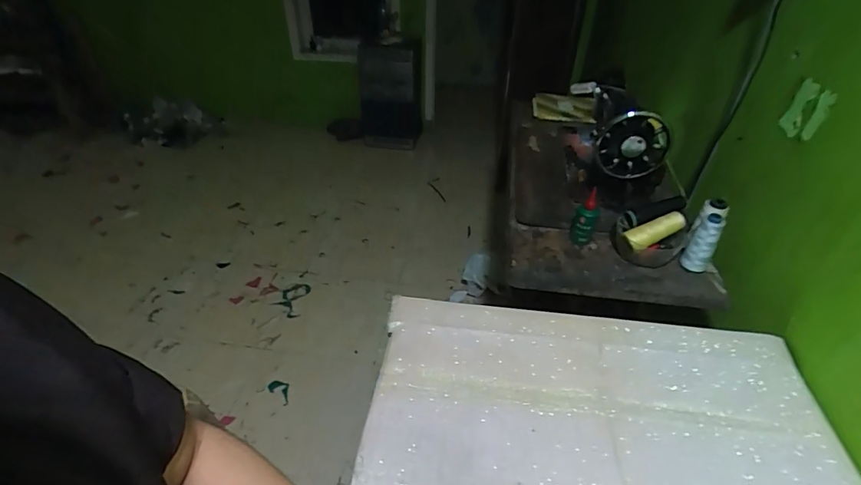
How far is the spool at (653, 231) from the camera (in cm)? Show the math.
Edges: (627, 243), (685, 219)
Real size: about 11.6 cm
Size in pixels = sqrt((685 - 627)^2 + (243 - 219)^2) = 63 px
Focal length: about 450 px
Depth = focal length * real size / size in pixels = 450 * 11.6 / 63 = 82.9 cm
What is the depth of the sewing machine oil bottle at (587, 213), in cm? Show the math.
Edges: (596, 188), (576, 245)
Real size: about 11.7 cm
Size in pixels = sqrt((596 - 576)^2 + (245 - 188)^2) = 60 px
Depth = focal length * real size / size in pixels = 450 * 11.7 / 60 = 87.8 cm
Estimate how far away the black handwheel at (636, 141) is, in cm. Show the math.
Edges: (593, 145), (670, 145)
Real size: about 14.6 cm
Size in pixels = 670 - 593 = 77 px
Depth = focal length * real size / size in pixels = 450 * 14.6 / 77 = 85.3 cm
